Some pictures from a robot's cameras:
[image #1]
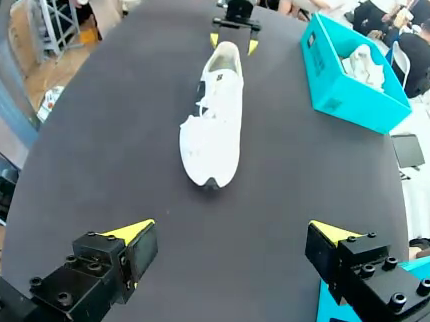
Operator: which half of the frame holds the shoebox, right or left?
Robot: Right
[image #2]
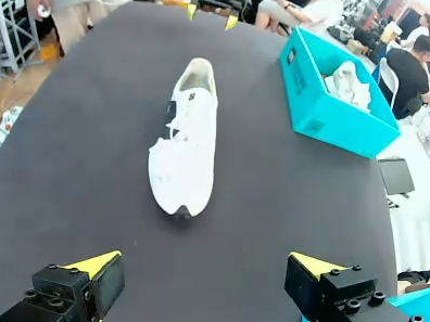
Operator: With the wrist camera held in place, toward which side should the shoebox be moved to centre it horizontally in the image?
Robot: Left
